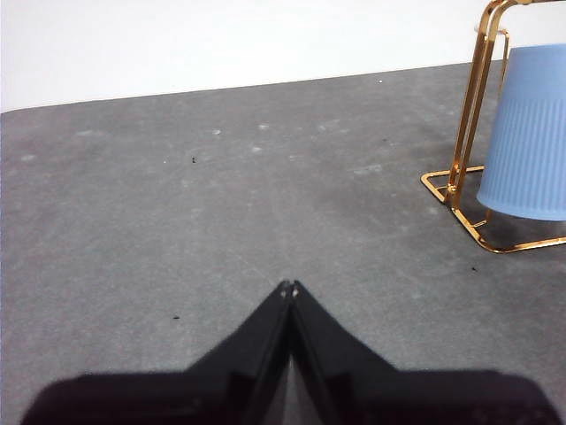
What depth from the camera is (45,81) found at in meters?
0.644

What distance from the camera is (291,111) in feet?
1.920

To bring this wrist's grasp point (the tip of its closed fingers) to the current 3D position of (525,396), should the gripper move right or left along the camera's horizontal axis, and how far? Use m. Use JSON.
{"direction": "right", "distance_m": 0.031}

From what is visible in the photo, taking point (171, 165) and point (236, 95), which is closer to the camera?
point (171, 165)

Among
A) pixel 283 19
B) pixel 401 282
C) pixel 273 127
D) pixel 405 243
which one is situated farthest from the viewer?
pixel 283 19

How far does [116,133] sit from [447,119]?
44.6 cm

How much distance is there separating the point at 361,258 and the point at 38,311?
0.240 meters

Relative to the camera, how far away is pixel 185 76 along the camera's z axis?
2.221 feet

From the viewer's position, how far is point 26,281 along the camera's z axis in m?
0.315

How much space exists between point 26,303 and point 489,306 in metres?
0.327

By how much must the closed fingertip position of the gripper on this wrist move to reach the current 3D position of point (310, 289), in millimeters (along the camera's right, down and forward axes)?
(16, 29, 159)

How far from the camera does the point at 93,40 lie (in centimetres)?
62.5

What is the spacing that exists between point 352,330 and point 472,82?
0.207m

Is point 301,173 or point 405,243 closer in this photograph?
point 405,243

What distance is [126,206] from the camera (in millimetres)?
396

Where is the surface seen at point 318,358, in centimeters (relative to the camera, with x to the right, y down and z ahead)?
(0.6, 3.0, 8.3)

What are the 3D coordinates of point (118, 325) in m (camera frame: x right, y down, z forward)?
(-0.116, 0.076, 0.274)

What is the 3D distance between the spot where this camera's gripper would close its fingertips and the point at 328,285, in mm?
166

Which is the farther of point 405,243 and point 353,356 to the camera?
point 405,243

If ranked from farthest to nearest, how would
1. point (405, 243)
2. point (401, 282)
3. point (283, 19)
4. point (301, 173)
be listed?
1. point (283, 19)
2. point (301, 173)
3. point (405, 243)
4. point (401, 282)

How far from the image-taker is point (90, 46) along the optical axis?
0.629 metres

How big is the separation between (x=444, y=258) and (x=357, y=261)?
67 mm

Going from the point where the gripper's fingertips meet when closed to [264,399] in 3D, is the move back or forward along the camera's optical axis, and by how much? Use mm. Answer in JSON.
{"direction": "back", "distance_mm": 47}

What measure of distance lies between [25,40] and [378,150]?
0.556 meters

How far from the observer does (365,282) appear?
0.295m

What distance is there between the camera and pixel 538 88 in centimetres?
25.0

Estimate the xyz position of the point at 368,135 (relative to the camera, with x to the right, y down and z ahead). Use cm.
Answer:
(9.9, -9.8, 50.4)
